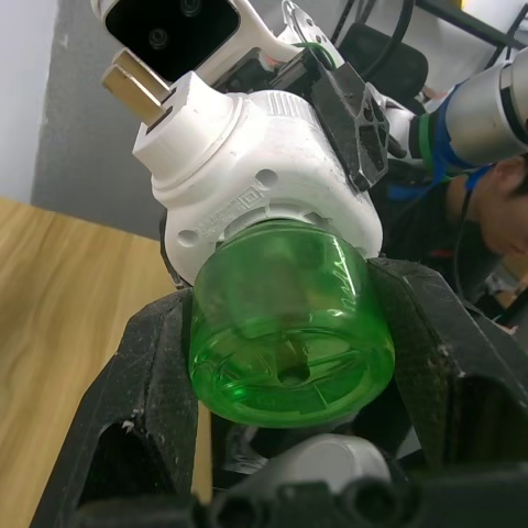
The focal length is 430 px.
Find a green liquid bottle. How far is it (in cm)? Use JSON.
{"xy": [292, 331], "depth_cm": 8.1}
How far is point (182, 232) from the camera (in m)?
0.113
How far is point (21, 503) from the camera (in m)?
0.250
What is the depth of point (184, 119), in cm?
9.8
